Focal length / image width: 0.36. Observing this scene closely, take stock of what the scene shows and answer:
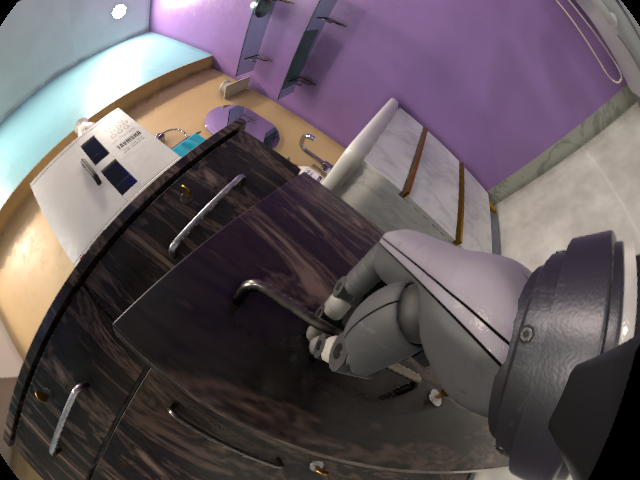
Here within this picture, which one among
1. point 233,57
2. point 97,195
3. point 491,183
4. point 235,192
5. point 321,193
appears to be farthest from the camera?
point 233,57

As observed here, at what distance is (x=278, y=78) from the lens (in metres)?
1.059

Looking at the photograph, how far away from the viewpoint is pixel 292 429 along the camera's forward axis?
0.344 ft

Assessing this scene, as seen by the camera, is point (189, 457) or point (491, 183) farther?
point (491, 183)

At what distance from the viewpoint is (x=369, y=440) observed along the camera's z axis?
12.0 centimetres

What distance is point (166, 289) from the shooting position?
0.124m

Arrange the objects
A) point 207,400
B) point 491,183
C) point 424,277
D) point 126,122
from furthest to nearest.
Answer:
point 491,183, point 126,122, point 207,400, point 424,277

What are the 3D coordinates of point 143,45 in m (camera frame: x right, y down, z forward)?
(-1.254, -1.382, 0.877)

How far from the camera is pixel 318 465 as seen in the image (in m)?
0.227

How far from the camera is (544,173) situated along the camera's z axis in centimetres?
71.0

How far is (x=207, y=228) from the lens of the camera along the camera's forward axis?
31.3 cm

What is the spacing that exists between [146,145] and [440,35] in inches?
45.59

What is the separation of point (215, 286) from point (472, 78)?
1104 millimetres

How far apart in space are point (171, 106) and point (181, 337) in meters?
1.304

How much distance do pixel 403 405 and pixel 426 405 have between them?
3.8 cm

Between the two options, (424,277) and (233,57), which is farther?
(233,57)

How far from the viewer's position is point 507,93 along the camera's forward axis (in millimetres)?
596

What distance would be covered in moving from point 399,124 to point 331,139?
1.694 ft

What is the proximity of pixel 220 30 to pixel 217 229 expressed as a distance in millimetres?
1434

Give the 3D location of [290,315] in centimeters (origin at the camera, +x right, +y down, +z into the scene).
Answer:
(-2.3, 5.8, 17.2)

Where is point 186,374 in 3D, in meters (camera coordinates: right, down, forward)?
(-0.072, 0.073, 0.096)

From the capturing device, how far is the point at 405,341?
70 millimetres

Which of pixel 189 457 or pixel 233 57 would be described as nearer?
pixel 189 457
